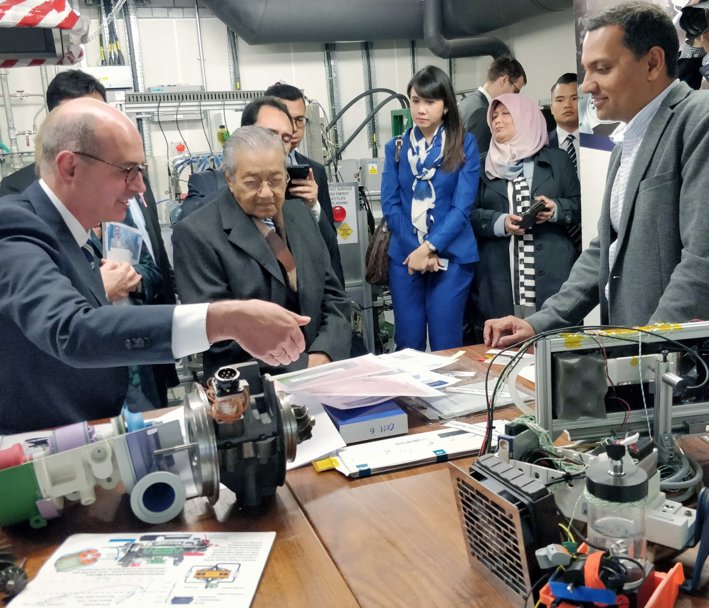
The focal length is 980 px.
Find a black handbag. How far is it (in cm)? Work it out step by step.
Position in the image: (380, 244)
Opposite edges: (374, 284), (400, 135)
Apparent span = √((400 − 374)² + (284 − 135)²) = 151 px
Actual span ≈ 52.2 cm
Depth = focal length × actual span ÷ apparent span = 980 × 52.2 ÷ 151 = 338.8 cm
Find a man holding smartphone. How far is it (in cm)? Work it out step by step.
Position in the image: (298, 158)
Opposite edges: (284, 84), (333, 226)
Apparent span = √((333 − 284)² + (226 − 84)²) = 150 px
Actual span ≈ 46.9 cm
Depth = focal length × actual span ÷ apparent span = 980 × 46.9 ÷ 150 = 306.4 cm
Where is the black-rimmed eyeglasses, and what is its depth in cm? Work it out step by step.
Position in the image: (128, 171)
Opposite edges: (74, 152), (144, 174)
Apparent span = √((144 − 74)² + (174 − 152)²) = 73 px
Actual span ≈ 14.8 cm
Depth = focal length × actual span ÷ apparent span = 980 × 14.8 ÷ 73 = 198.7 cm
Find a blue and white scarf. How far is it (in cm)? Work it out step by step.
Position in the image: (424, 176)
Opposite edges: (419, 241), (440, 125)
Apparent span = √((440 − 419)² + (241 − 125)²) = 118 px
Actual span ≈ 39.1 cm
Depth = focal length × actual span ÷ apparent span = 980 × 39.1 ÷ 118 = 324.7 cm
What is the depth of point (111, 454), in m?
1.65
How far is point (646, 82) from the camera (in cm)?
210.0
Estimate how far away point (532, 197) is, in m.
3.15
